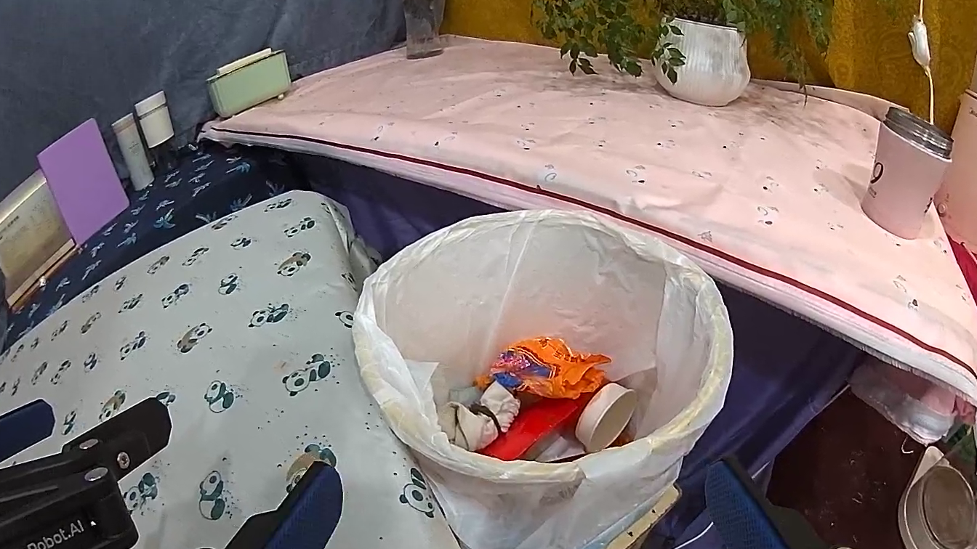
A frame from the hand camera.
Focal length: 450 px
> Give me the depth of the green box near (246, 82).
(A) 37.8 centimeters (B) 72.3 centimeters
B
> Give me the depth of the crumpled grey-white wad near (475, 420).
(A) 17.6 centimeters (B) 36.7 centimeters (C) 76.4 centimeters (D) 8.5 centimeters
B
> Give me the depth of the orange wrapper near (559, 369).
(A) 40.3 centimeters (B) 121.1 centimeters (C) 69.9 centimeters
A
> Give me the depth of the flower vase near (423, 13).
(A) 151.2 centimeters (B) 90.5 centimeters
B
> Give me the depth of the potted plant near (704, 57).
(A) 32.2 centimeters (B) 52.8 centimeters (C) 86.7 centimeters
B
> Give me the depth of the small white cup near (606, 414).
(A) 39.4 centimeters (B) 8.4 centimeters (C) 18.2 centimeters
A
